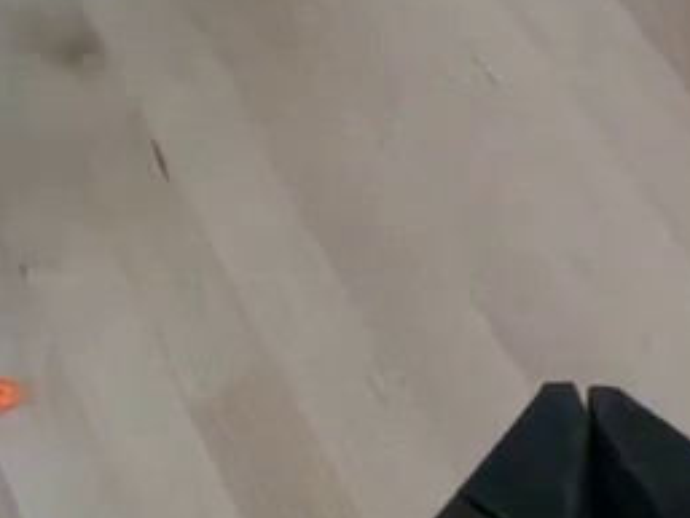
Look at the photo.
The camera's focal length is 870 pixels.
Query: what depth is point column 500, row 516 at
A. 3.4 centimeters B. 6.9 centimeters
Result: B. 6.9 centimeters
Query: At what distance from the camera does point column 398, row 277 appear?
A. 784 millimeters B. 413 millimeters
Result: B. 413 millimeters
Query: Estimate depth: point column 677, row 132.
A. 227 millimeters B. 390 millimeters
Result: B. 390 millimeters
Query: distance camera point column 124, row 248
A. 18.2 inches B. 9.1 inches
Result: A. 18.2 inches
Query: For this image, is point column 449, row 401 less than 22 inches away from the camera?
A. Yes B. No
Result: A. Yes
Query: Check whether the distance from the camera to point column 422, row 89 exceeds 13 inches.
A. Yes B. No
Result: A. Yes
